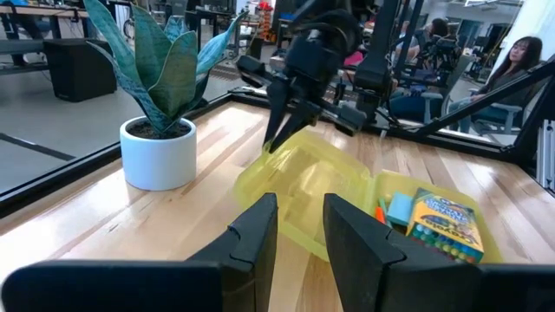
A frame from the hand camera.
Looking down the gripper's axis, the fingertips are behind the white pot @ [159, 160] by 228mm.
Relative to the end effector, the white pot falls on the left.
